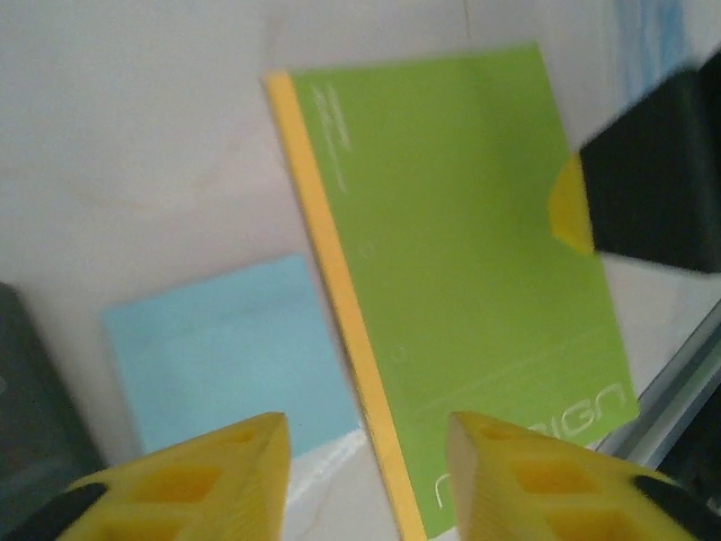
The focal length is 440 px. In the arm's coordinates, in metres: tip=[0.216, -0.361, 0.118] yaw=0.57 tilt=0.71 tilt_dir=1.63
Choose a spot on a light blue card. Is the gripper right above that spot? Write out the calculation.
Light blue card: at (223, 349)
Where the gripper would land: (282, 391)
Error right in the image ≈ -0.022 m
Error up in the image ≈ 0.017 m
Image right, in the arm's axes = (cos(yaw), sin(yaw)) = (cos(0.57), sin(0.57)) = (0.842, 0.540)
Image up, in the arm's axes = (-sin(yaw), cos(yaw)) = (-0.540, 0.842)
Move = error right × image right + error up × image up = -0.022 × (0.842, 0.540) + 0.017 × (-0.540, 0.842) = (-0.028, 0.002) m
Target = tip + move = (0.216, -0.361) + (-0.028, 0.002) = (0.188, -0.359) m
Length of the move = √((-0.028)² + 0.002²) = 0.028 m
Lined up (within 0.02 m)? 0.028 ≥ 0.02, so no
